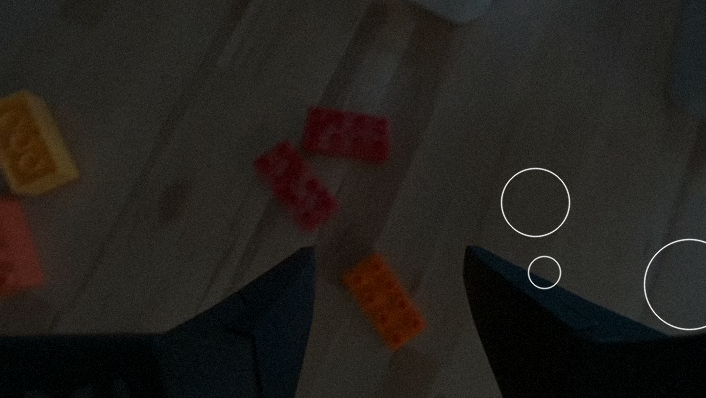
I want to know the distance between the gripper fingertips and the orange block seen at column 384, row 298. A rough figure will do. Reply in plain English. Around 151 mm, I'd say.
